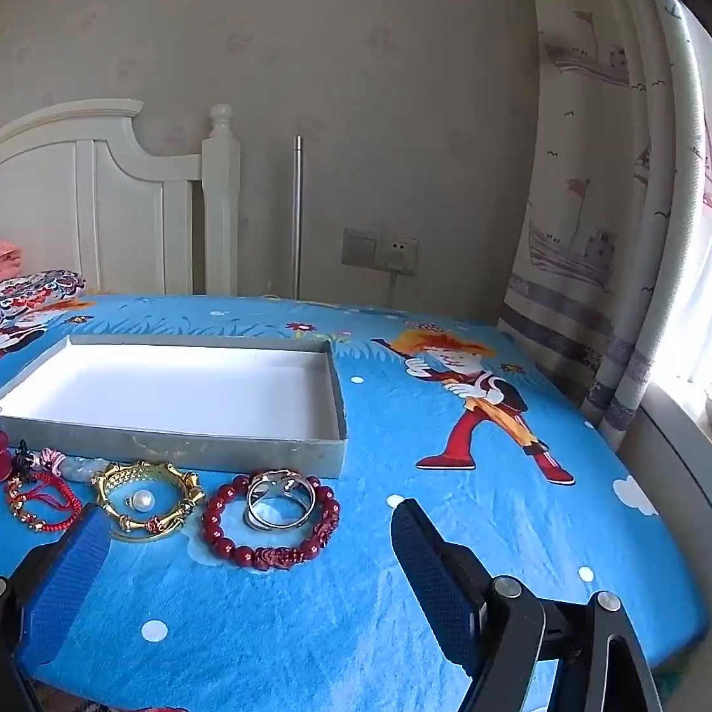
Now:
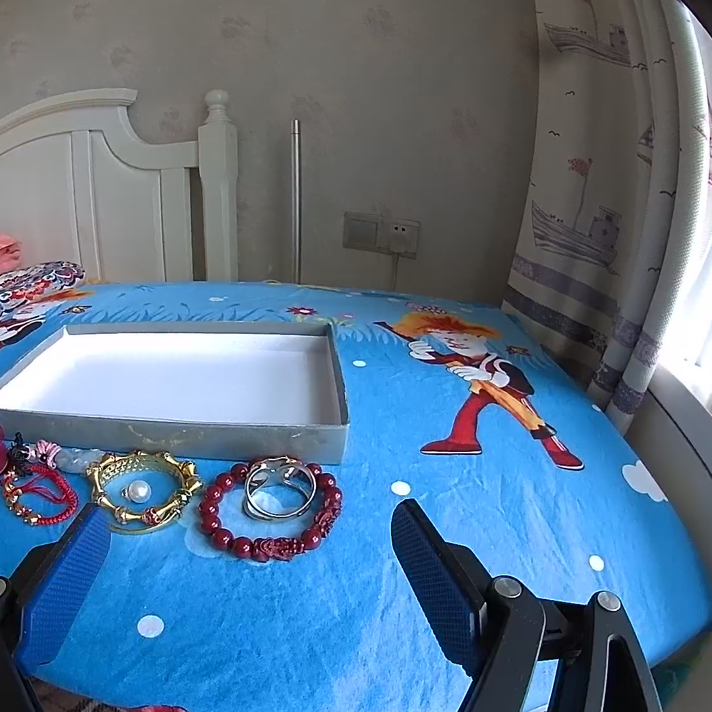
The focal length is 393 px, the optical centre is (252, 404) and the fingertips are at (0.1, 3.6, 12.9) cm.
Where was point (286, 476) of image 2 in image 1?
[286, 488]
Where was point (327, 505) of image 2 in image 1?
[326, 516]
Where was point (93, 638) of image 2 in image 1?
[96, 643]
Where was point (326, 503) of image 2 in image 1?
[324, 515]
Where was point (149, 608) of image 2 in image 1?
[152, 613]
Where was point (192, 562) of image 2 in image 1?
[194, 570]
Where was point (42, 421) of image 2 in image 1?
[46, 430]
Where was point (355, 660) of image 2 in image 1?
[351, 665]
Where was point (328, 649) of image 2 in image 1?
[326, 654]
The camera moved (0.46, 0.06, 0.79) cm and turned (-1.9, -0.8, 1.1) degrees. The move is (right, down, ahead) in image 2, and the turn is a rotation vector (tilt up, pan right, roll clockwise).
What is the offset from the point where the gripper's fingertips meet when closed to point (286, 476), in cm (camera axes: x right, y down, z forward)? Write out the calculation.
Same point in image 1: (286, 488)
Lens distortion: small
Without the rotation = (286, 488) rotated by (1.9, 0.8, -1.1) degrees = (293, 474)
Parallax in x = 293 - 286 = 7 px, too small to triangulate
Depth by eye ≈ 23.6 cm
Right of the camera = (x - centre x) · depth / focal length = (286 - 252) · 23.6 / 393 = 2.0 cm
Down from the camera = (y - centre y) · depth / focal length = (476 - 404) · 23.6 / 393 = 4.3 cm
From the fingertips = (right, down, depth) - fingertips = (2.0, 4.3, 23.6) - (0.1, 3.6, 12.9) = (1.9, 0.7, 10.7) cm
Between the fingers? no
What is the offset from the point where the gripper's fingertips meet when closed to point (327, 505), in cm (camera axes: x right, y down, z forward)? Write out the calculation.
Same point in image 1: (326, 516)
Lens distortion: small
Without the rotation = (326, 516) rotated by (1.9, 0.8, -1.1) degrees = (333, 501)
Parallax in x = 333 - 327 = 6 px, too small to triangulate
Depth by eye ≈ 21.0 cm
Right of the camera ≈ 4.2 cm
Down from the camera ≈ 5.6 cm
From the fingertips = (right, down, depth) - fingertips = (4.2, 5.6, 21.0) - (0.1, 3.6, 12.9) = (4.1, 2.0, 8.1) cm
Between the fingers? no
